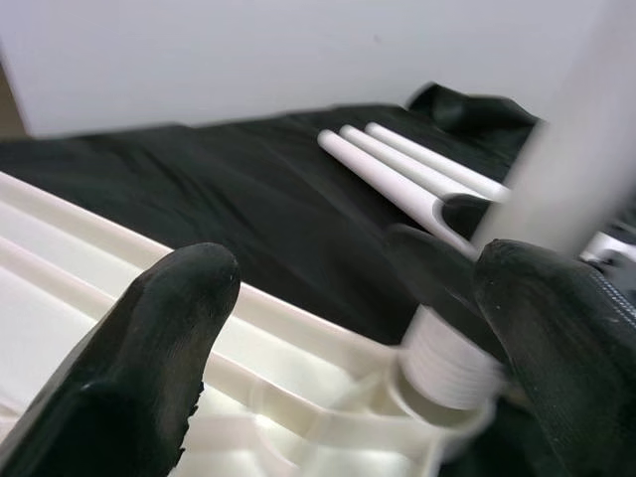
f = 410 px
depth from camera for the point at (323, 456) About 22 cm.
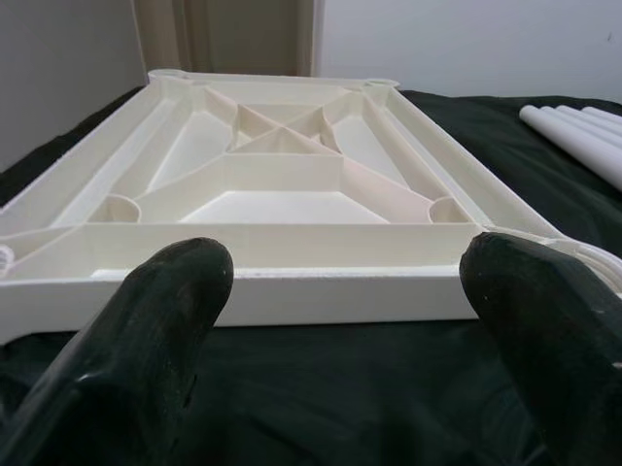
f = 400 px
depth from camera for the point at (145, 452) About 6 cm.
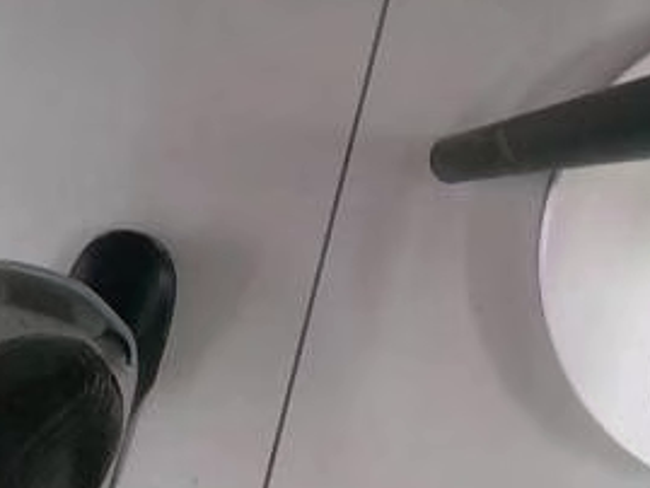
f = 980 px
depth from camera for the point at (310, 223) About 63 cm.
